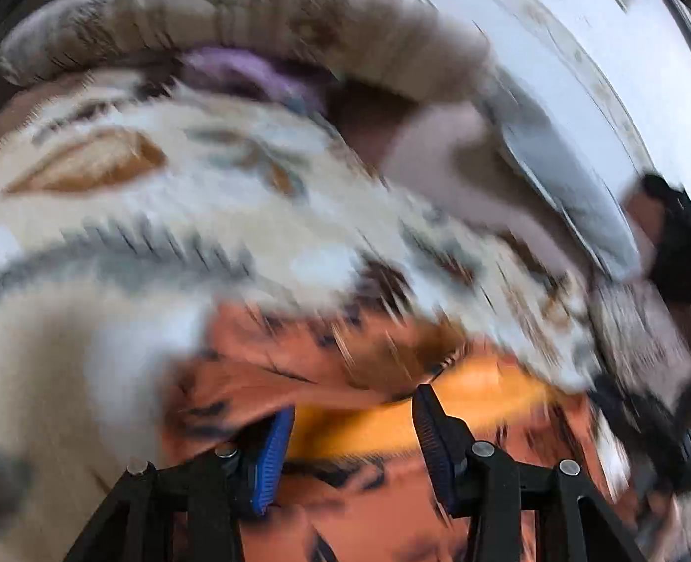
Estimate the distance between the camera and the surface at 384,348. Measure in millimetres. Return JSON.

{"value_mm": 217}

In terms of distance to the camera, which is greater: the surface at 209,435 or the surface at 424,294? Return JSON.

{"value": "surface at 424,294"}

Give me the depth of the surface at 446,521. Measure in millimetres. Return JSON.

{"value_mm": 125}

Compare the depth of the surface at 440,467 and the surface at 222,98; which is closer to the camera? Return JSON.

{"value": "surface at 440,467"}

